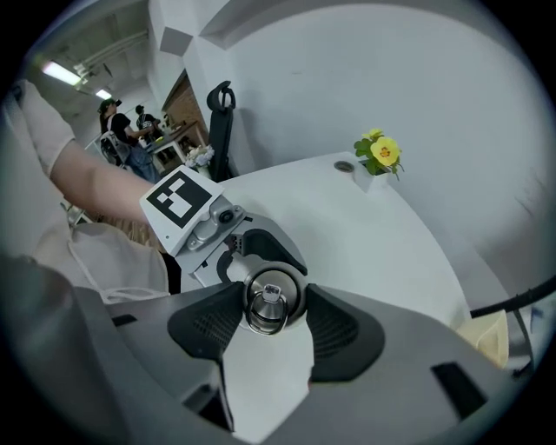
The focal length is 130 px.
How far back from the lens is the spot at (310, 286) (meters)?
The camera is 0.091 m from the spot at (310, 286).
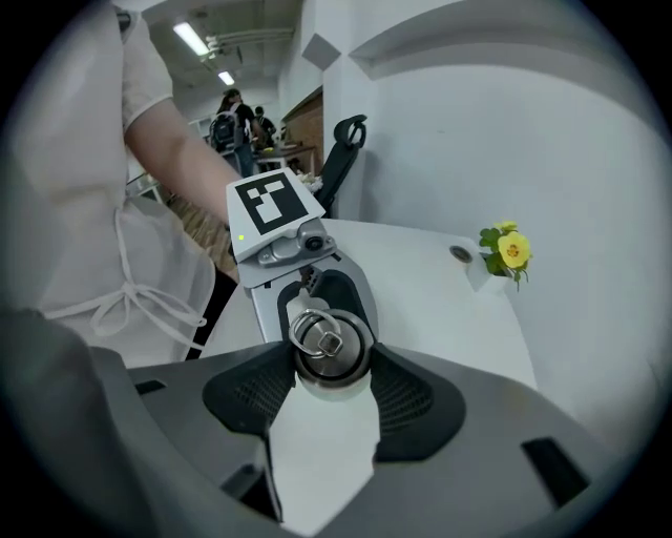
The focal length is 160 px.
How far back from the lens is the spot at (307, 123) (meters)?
The camera is 2.033 m from the spot at (307, 123).
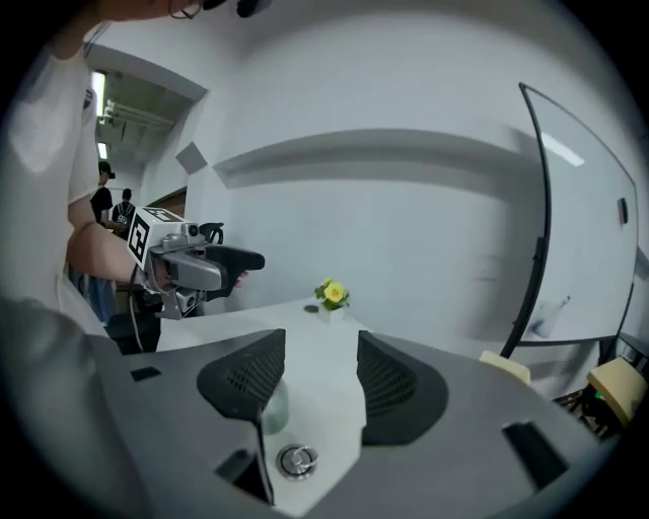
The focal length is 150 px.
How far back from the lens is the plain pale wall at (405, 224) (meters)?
The camera is 0.649 m from the plain pale wall at (405, 224).
